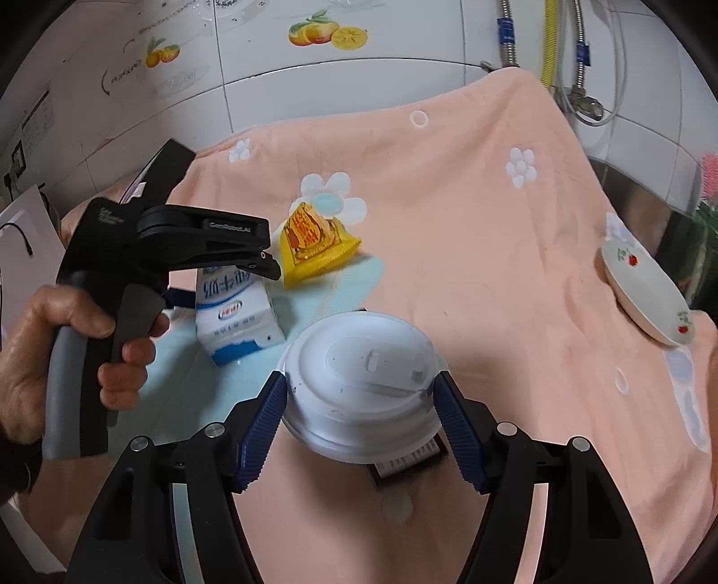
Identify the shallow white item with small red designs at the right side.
It looks like a shallow dish or bowl.

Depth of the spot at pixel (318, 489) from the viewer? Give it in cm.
13.8 centimeters.

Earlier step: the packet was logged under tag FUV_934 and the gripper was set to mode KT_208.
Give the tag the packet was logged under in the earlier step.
The packet was logged under tag FUV_934.

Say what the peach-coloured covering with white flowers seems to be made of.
It seems to be made of soft fabric.

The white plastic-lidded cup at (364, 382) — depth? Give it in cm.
10.9 centimeters.

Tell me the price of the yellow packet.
Can't tell from the photo.

